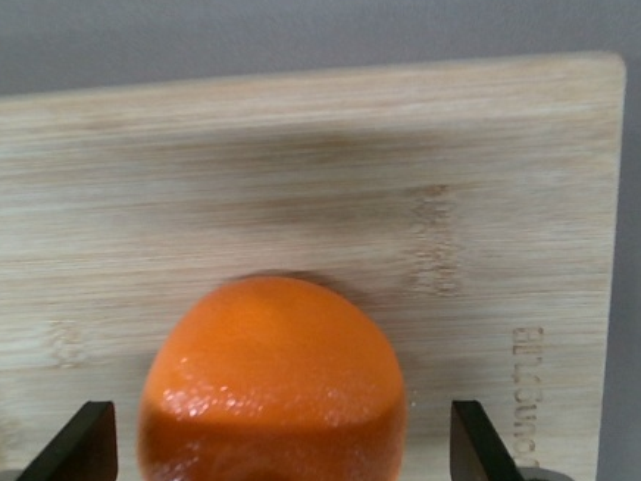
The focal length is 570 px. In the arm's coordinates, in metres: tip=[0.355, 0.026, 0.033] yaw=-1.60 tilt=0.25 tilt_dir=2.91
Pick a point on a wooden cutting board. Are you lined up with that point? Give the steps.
Wooden cutting board: at (287, 222)
Spot straight below the gripper: (284, 414)
Error right in the picture ≈ 0.000 m
Error up in the picture ≈ 0.049 m
Picture right, in the arm's axes = (cos(yaw), sin(yaw)) = (cos(-1.60), sin(-1.60)) = (-0.029, -1.000)
Picture up, in the arm's axes = (-sin(yaw), cos(yaw)) = (1.000, -0.029)
Move = error right × picture right + error up × picture up = 0.000 × (-0.029, -1.000) + 0.049 × (1.000, -0.029) = (0.049, -0.001) m
Goal = tip + move = (0.355, 0.026) + (0.049, -0.001) = (0.404, 0.025) m
Distance to move = √(0.049² + (-0.001)²) = 0.049 m
Lined up (within 0.02 m)? 0.049 ≥ 0.02, so no
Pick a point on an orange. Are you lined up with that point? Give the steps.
Orange: at (272, 406)
Spot straight below the gripper: (284, 414)
Error right in the picture ≈ 0.000 m
Error up in the picture ≈ 0.023 m
Picture right, in the arm's axes = (cos(yaw), sin(yaw)) = (cos(-1.60), sin(-1.60)) = (-0.029, -1.000)
Picture up, in the arm's axes = (-sin(yaw), cos(yaw)) = (1.000, -0.029)
Move = error right × picture right + error up × picture up = 0.000 × (-0.029, -1.000) + 0.023 × (1.000, -0.029) = (0.023, -0.001) m
Goal = tip + move = (0.355, 0.026) + (0.023, -0.001) = (0.378, 0.025) m
Distance to move = √(0.023² + (-0.001)²) = 0.023 m
Lined up (within 0.02 m)? 0.023 ≥ 0.02, so no
